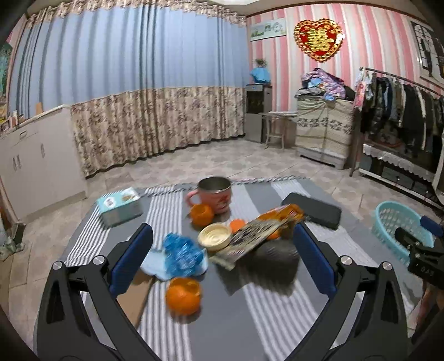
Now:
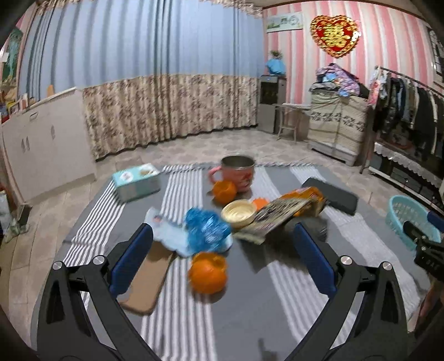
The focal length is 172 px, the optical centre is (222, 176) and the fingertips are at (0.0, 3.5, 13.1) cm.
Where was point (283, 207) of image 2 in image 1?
[257, 231]
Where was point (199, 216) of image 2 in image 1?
[175, 242]
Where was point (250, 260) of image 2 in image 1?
[225, 282]
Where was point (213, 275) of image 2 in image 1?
[186, 300]
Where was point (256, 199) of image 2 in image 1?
[234, 221]
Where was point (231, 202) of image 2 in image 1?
[208, 225]
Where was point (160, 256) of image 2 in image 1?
[141, 280]
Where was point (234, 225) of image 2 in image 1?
[210, 249]
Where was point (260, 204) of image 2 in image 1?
[236, 227]
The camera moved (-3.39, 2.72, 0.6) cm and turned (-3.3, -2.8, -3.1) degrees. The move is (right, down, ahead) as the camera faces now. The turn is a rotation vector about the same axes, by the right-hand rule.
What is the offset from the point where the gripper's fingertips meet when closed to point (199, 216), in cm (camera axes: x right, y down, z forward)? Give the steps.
Same point in image 1: (175, 242)
Lens distortion: too large to triangulate
Depth by eye ~ 25.6 cm
Right of the camera = (x - centre x) * depth / focal length = (199 - 222) * 25.6 / 172 = -3.4 cm
Down from the camera = (y - centre y) * depth / focal length = (216 - 176) * 25.6 / 172 = 6.0 cm
Offset = (right, down, depth) - fingertips = (-3.4, 6.0, 25.6) - (0.0, 3.5, 13.1) = (-3.4, 2.5, 12.5) cm
Between the fingers? no
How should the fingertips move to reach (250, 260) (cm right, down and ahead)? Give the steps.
Same point in image 1: (225, 282)
Lens distortion: too large to triangulate
Depth by eye ~ 23.2 cm
Right of the camera ~ 4.3 cm
Down from the camera ~ 12.4 cm
Offset = (right, down, depth) - fingertips = (4.3, 12.4, 23.2) - (0.0, 3.5, 13.1) = (4.3, 8.9, 10.1) cm
Between the fingers? no
